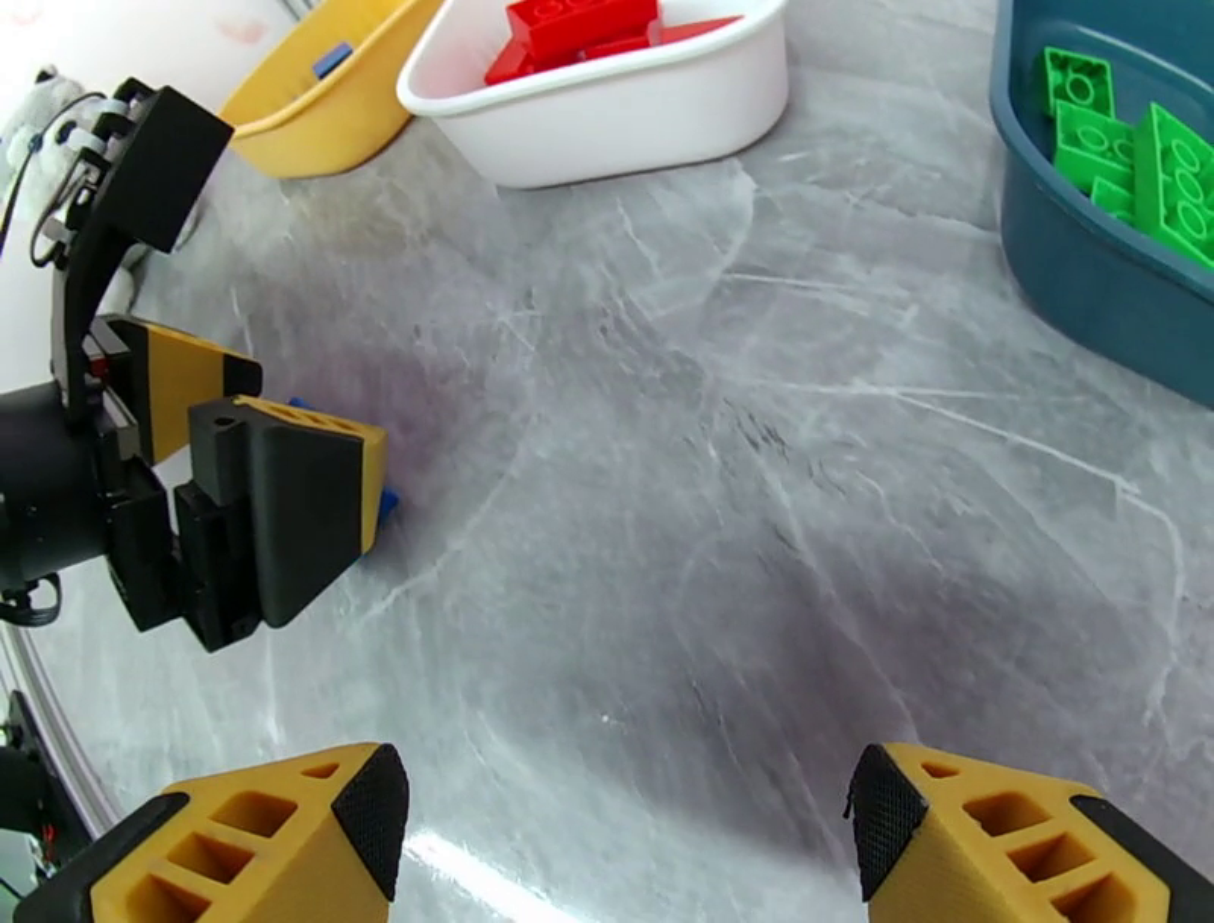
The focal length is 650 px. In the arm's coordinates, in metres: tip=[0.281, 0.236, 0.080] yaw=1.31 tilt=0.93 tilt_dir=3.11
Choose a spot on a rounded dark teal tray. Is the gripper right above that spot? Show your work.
Rounded dark teal tray: pixel (1131, 299)
Where the gripper would land: (715, 760)
Gap right in the picture ≈ 0.128 m
Gap up in the picture ≈ 0.094 m
Picture right, in the arm's axes = (cos(yaw), sin(yaw)) = (cos(1.31), sin(1.31)) = (0.258, 0.966)
Picture up, in the arm's axes = (-sin(yaw), cos(yaw)) = (-0.966, 0.258)
Move = gap right * picture right + gap up * picture up = 0.128 * (0.258, 0.966) + 0.094 * (-0.966, 0.258) = (-0.058, 0.148) m
New position = tip + move = (0.281, 0.236) + (-0.058, 0.148) = (0.223, 0.384) m
Length of the move = sqrt((-0.058)^2 + 0.148^2) = 0.159 m
Lined up (within 0.02 m)? 0.159 >= 0.02, so no
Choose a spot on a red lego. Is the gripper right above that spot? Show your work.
Red lego: pixel (559, 31)
Where the gripper would land: (715, 760)
Gap right in the picture ≈ -0.035 m
Gap up in the picture ≈ 0.275 m
Picture right, in the arm's axes = (cos(yaw), sin(yaw)) = (cos(1.31), sin(1.31)) = (0.258, 0.966)
Picture up, in the arm's axes = (-sin(yaw), cos(yaw)) = (-0.966, 0.258)
Move = gap right * picture right + gap up * picture up = -0.035 * (0.258, 0.966) + 0.275 * (-0.966, 0.258) = (-0.275, 0.037) m
New position = tip + move = (0.281, 0.236) + (-0.275, 0.037) = (0.006, 0.273) m
Length of the move = sqrt((-0.275)^2 + 0.037^2) = 0.277 m
Lined up (within 0.02 m)? 0.277 >= 0.02, so no
